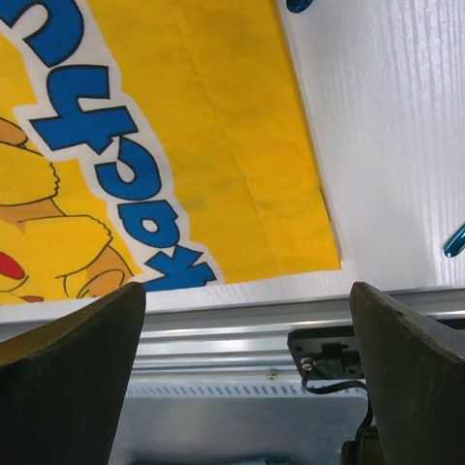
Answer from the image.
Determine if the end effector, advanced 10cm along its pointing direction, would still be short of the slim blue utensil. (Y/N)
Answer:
N
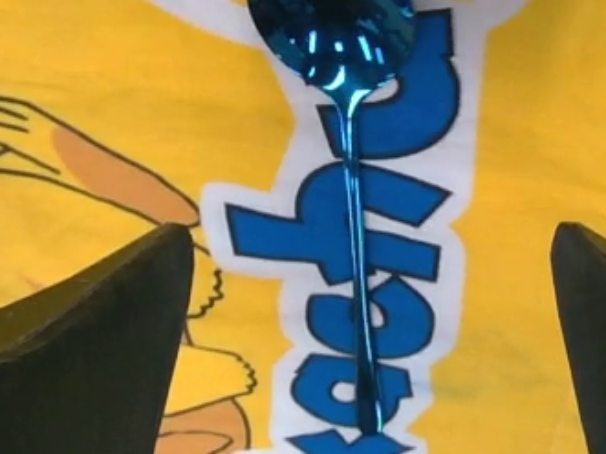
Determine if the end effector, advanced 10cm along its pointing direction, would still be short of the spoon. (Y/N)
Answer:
N
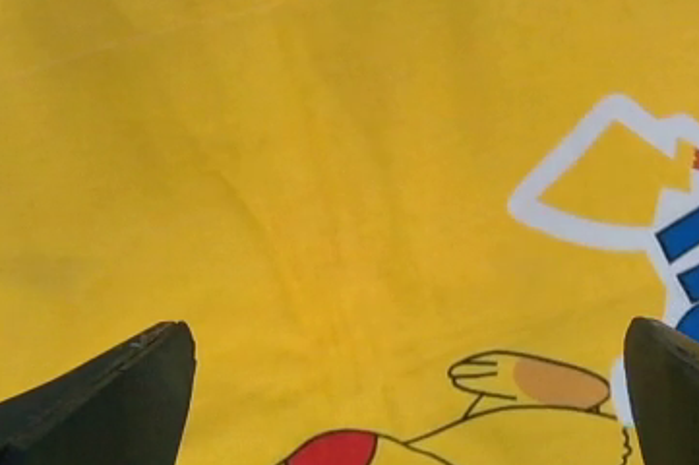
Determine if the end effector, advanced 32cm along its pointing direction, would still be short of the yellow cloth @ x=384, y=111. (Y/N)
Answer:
N
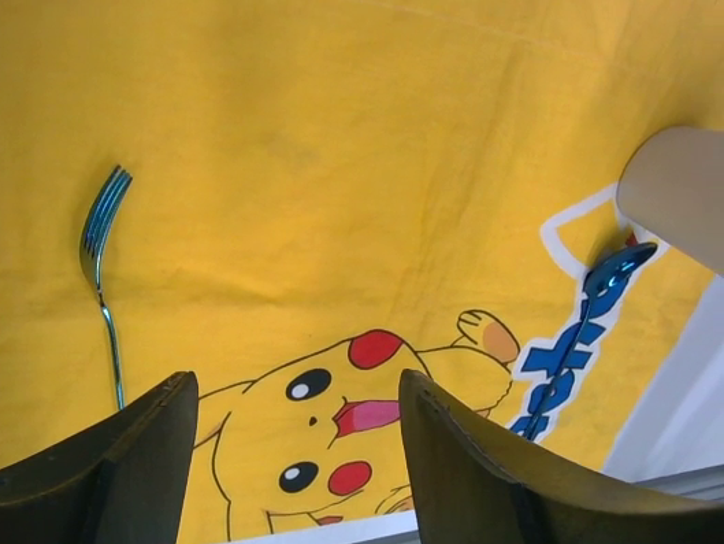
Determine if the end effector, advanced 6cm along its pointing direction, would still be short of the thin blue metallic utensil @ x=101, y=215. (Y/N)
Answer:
Y
